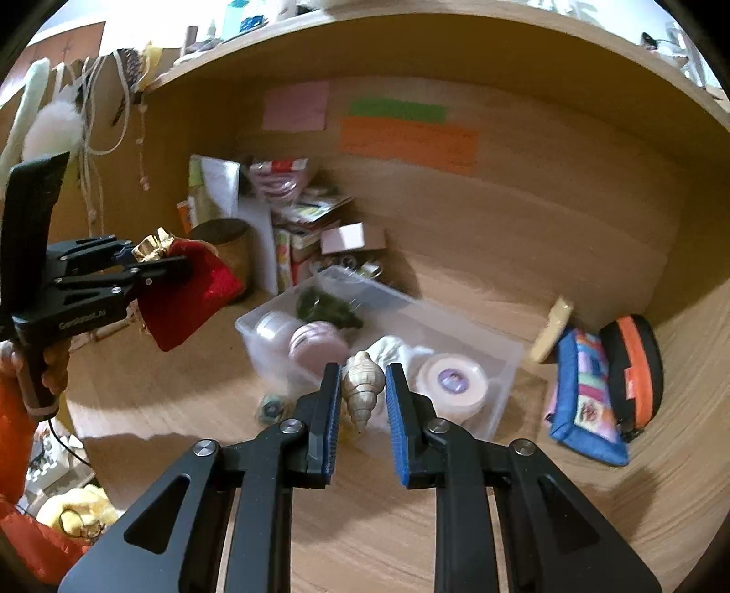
- depth order the beige spiral seashell at [362, 388] vs the blue pouch at [588, 392] - farther: blue pouch
- depth order the spot at [532, 448] vs the spot at [517, 386] - farther: spot at [517, 386]
- depth order the small green packet at [273, 405] vs the spot at [338, 63] - farther: spot at [338, 63]
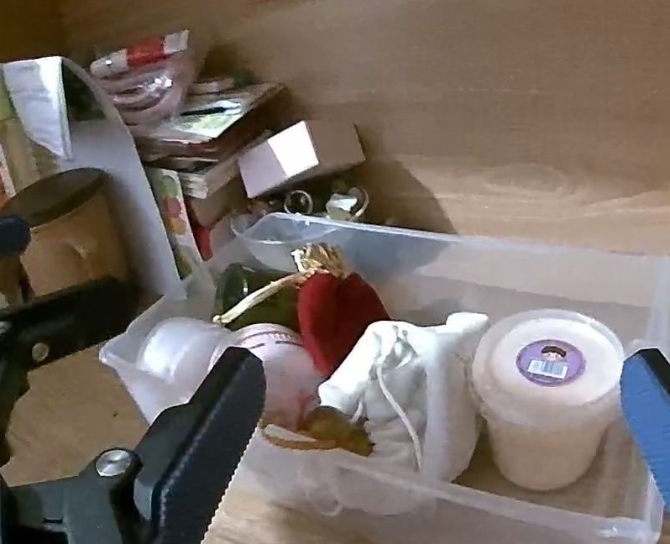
- depth order the spot at [534, 154] vs the spot at [379, 389] - farther: spot at [534, 154]
- depth order the white drawstring pouch at [399, 386] vs the spot at [274, 347] - farther: spot at [274, 347]
- depth order the spot at [614, 72] vs the white lidded tub at [550, 386] - farther: spot at [614, 72]
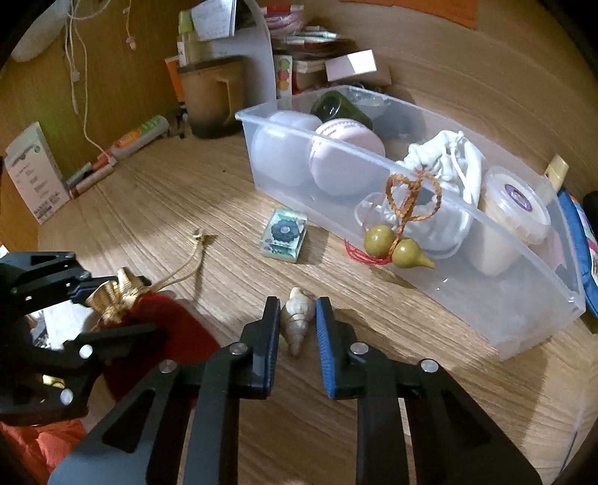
- depth order the spot at [284, 145] vs the pouch at [165, 321] - farther: spot at [284, 145]
- depth order the spot at [125, 240] vs the gourd charm at [396, 250] - farther: spot at [125, 240]
- depth order the spot at [475, 197] vs the spot at [121, 116] - farther: spot at [121, 116]
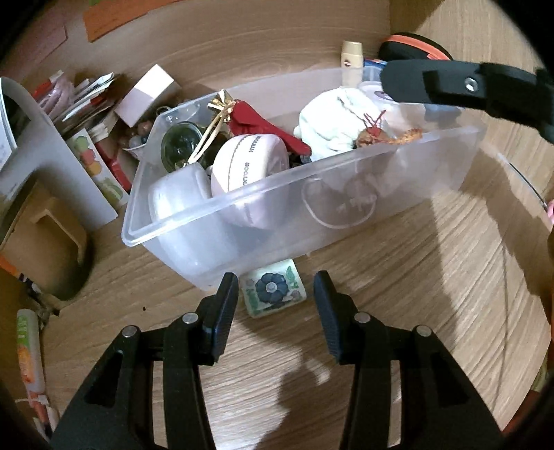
- depth order the spot at [195, 153] vs the spot at [129, 132] - farther: spot at [129, 132]
- depth order the small flower-printed block at [274, 293] vs the spot at [95, 188] - farther: spot at [95, 188]
- depth order the spot at [430, 206] vs the spot at [442, 258] - farther: spot at [430, 206]
